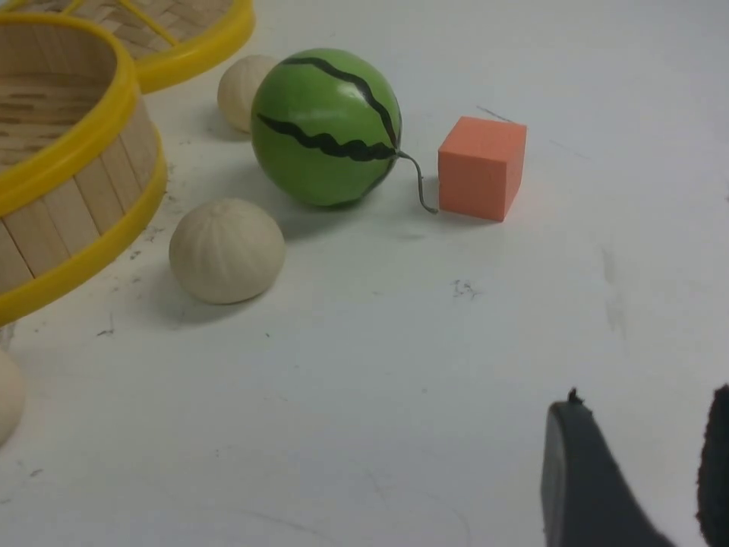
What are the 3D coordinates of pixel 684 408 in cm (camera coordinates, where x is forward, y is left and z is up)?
(25.0, -11.7, -4.9)

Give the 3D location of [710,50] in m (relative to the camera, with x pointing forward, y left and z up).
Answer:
(0.459, -0.230, 0.148)

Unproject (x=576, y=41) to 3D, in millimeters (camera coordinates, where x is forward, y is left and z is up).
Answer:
(486, -149, 163)

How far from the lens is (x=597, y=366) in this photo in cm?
26.8

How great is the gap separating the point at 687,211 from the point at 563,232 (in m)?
0.06

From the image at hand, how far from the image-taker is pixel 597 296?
298mm

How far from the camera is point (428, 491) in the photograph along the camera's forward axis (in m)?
0.23

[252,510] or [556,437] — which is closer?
[556,437]

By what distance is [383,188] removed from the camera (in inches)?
14.62

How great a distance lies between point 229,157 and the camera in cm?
41.0

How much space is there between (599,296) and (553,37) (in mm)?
267

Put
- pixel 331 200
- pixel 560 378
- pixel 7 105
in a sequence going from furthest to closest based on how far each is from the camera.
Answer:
1. pixel 7 105
2. pixel 331 200
3. pixel 560 378

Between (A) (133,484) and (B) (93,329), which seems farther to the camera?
(B) (93,329)

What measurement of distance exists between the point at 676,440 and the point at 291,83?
217 millimetres

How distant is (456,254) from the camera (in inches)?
12.85

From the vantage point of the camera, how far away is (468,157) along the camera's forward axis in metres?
0.33

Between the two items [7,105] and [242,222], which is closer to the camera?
[242,222]

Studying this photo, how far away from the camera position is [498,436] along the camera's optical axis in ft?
0.81

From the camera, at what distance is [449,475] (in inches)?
9.37

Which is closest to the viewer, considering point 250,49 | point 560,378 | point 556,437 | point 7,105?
point 556,437

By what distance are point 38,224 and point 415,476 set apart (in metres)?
0.20

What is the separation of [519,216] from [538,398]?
4.46 inches

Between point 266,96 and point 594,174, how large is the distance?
175mm
